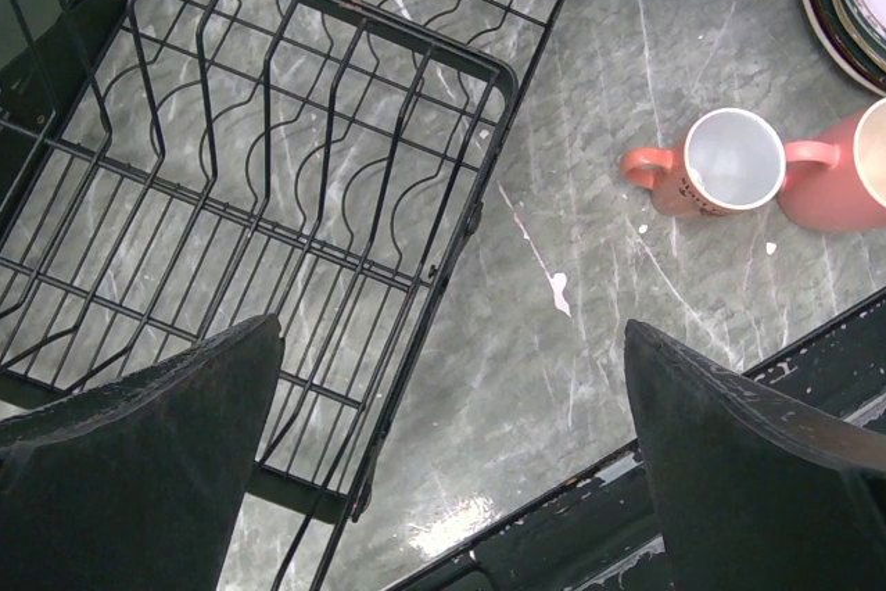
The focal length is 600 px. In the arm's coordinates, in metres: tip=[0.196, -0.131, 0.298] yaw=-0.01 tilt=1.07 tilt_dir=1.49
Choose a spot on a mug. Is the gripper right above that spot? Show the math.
Mug: at (734, 157)
Going straight down, the gripper lands at: (412, 357)
Offset right in the picture: about 0.222 m
Offset up in the picture: about 0.143 m
Picture right, in the arm's axes = (cos(yaw), sin(yaw)) = (cos(-0.01), sin(-0.01)) = (1.000, -0.010)
Picture up, in the arm's axes = (-sin(yaw), cos(yaw)) = (0.010, 1.000)
Move = offset right * picture right + offset up * picture up = 0.222 * (1.000, -0.010) + 0.143 * (0.010, 1.000) = (0.223, 0.141) m
New position = tip + move = (0.196, -0.131) + (0.223, 0.141) = (0.419, 0.010) m
Distance to move = sqrt(0.223^2 + 0.141^2) = 0.264 m
Lined up (within 0.02 m)? 0.264 >= 0.02, so no
